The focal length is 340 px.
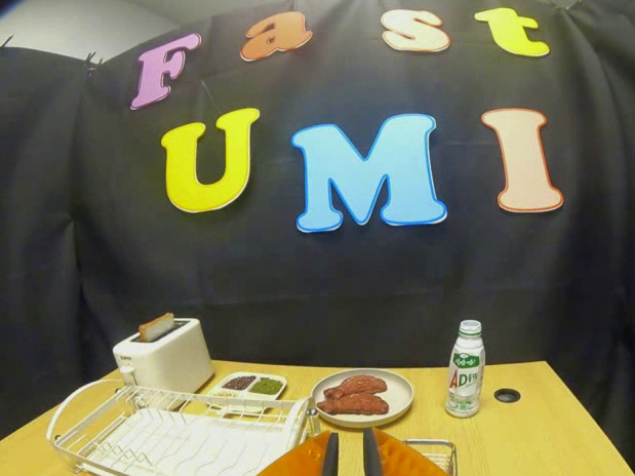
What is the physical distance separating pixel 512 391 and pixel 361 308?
0.384 meters

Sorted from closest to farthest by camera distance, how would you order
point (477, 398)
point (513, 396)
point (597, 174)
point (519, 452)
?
point (519, 452), point (477, 398), point (513, 396), point (597, 174)

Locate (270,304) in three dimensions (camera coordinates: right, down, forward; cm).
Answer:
(-11.4, 17.7, 78.0)

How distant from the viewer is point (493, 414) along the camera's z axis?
0.427 m

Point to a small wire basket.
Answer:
(435, 450)

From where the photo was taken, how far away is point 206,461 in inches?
14.66

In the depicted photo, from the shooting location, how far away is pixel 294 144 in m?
0.766

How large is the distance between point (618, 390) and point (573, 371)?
15.5 centimetres

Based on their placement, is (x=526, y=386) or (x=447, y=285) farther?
(x=447, y=285)

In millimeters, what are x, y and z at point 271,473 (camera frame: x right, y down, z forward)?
(-19, 89, 86)

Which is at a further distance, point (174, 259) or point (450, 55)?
point (174, 259)

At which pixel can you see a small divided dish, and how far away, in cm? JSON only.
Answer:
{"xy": [252, 387], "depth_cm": 61.6}

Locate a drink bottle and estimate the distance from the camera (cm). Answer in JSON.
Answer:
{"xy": [466, 370], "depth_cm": 43.4}

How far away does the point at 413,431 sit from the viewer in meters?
0.427

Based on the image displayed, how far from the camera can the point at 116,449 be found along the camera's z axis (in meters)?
0.382

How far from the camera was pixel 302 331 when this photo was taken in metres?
0.761

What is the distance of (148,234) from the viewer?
2.839 feet

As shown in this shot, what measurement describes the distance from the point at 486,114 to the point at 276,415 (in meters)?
0.833

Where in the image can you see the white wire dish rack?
(181, 442)

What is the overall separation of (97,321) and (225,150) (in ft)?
2.391

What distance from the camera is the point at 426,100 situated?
68.7 cm

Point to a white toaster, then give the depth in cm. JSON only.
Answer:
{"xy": [164, 356], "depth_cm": 55.9}
